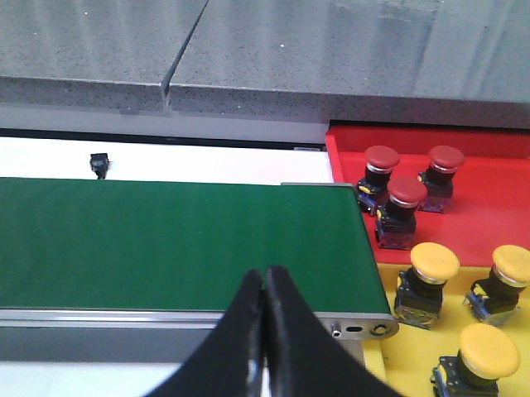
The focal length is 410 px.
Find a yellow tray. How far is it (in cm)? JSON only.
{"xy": [403, 359], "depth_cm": 34.6}
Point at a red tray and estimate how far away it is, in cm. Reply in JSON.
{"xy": [489, 214], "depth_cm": 49.2}
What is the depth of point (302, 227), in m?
0.367
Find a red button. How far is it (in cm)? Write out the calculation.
Position in the image: (383, 157)
Edge pixels: (366, 157), (399, 157)
Size in pixels = 399 - 366 = 33 px
Real size ≈ 3.6 cm
Depth = focal length * real size / size in pixels = 410 * 3.6 / 33 = 44.7 cm
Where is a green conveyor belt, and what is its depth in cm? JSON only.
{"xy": [87, 244], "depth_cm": 34.1}
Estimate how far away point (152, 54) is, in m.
0.599
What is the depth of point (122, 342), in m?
0.318
